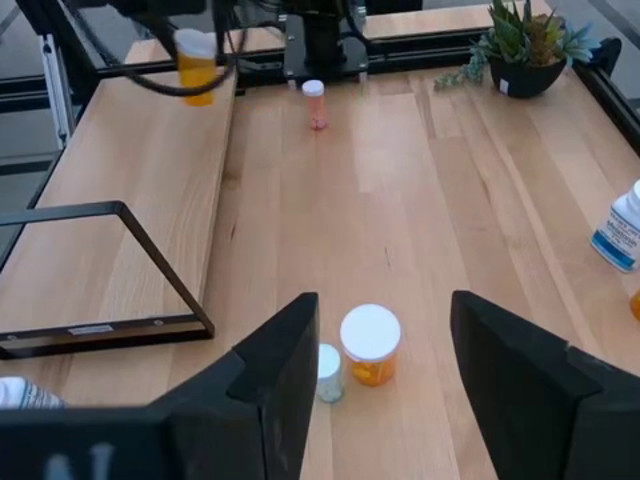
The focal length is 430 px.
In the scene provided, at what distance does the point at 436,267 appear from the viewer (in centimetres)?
42.8

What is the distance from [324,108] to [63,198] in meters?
0.327

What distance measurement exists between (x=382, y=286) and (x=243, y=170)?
0.245 metres

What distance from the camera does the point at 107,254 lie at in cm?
43.3

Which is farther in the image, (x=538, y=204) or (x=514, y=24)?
(x=514, y=24)

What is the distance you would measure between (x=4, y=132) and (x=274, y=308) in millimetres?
2433

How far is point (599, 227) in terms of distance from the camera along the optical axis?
1.331 ft

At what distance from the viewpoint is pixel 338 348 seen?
0.388m

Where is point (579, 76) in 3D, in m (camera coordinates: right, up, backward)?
(0.379, 0.238, -0.596)

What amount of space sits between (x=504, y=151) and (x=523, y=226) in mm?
122

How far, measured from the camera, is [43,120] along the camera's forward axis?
2.284 metres

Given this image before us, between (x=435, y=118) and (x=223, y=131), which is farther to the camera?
(x=435, y=118)

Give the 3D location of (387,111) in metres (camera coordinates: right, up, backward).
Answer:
(0.095, 0.180, -0.598)

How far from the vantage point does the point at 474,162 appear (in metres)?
0.515

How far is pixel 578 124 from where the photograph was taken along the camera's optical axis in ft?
1.750

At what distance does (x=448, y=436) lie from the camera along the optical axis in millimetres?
330

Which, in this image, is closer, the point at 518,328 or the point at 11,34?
the point at 518,328
